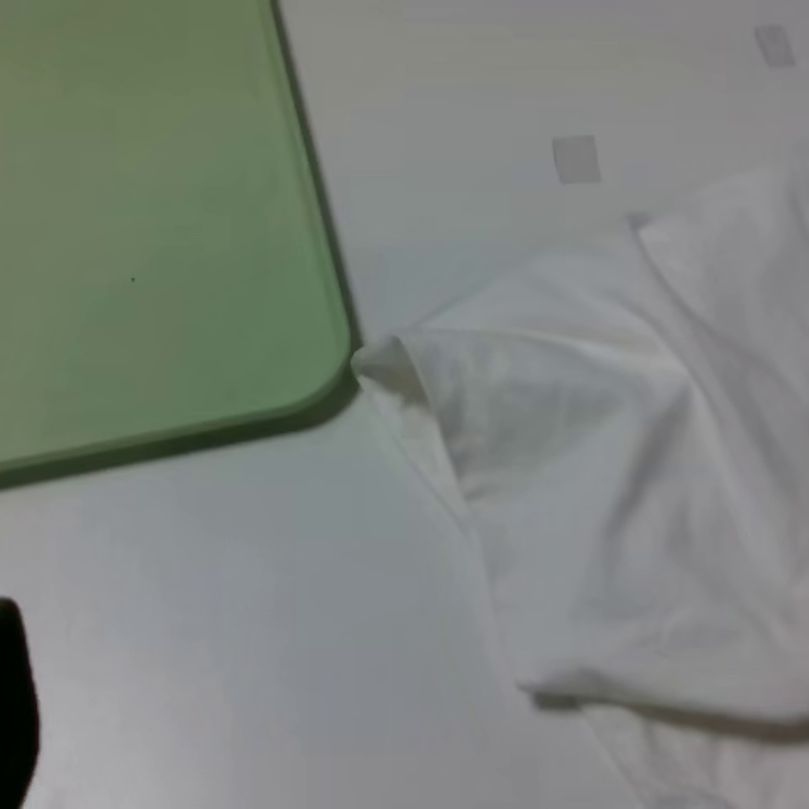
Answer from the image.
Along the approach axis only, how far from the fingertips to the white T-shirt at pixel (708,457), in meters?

0.257 meters

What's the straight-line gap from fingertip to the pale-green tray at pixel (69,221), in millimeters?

381 millimeters

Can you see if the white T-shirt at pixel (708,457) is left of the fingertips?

no

